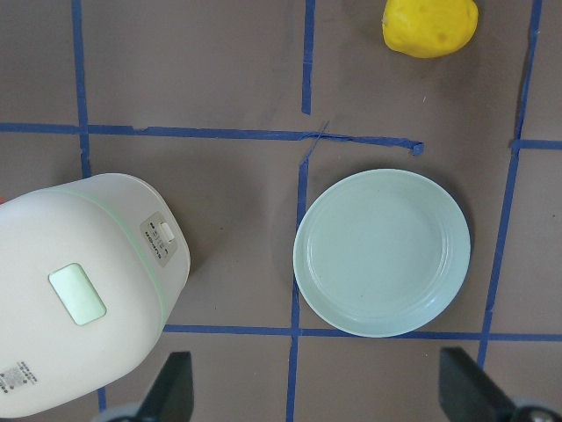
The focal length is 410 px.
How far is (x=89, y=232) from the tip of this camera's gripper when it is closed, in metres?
0.209

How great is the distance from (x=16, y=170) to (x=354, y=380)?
0.478 meters

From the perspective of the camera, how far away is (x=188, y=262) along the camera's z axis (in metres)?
0.440

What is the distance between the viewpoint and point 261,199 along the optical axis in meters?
0.468

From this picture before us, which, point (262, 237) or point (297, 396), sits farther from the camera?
point (297, 396)

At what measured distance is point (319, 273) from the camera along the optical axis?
1.554 feet

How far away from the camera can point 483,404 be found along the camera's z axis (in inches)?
4.51

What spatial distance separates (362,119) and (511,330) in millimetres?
326

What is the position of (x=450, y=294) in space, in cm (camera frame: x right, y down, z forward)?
(19.2, 10.0, 47.4)

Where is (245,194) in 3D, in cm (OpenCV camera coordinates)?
(-4.7, -1.6, 46.6)

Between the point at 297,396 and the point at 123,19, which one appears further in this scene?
the point at 297,396

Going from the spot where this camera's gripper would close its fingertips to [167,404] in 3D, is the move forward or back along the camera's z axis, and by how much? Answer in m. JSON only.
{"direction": "back", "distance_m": 0.045}

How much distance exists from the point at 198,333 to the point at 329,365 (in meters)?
0.171

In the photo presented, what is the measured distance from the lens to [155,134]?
45.0 centimetres

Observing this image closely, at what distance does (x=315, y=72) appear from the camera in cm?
43.6

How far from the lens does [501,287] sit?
19.48 inches

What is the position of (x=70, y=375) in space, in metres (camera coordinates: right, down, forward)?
(-0.165, 0.128, 0.309)

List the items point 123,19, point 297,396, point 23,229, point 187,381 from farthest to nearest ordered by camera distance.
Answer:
point 297,396 → point 123,19 → point 23,229 → point 187,381

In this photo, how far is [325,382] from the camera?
0.523m

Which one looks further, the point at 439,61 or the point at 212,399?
the point at 212,399

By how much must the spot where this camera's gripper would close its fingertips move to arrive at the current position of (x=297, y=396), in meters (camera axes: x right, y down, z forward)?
(0.003, 0.184, 0.367)

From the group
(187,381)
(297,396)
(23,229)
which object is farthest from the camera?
(297,396)

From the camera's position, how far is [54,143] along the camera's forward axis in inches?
17.79

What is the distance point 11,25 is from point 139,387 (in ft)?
1.461

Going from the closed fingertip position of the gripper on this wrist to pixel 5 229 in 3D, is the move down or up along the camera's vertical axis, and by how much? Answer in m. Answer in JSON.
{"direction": "up", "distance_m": 0.045}

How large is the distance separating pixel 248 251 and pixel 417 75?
0.899 ft

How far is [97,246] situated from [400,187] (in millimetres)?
312
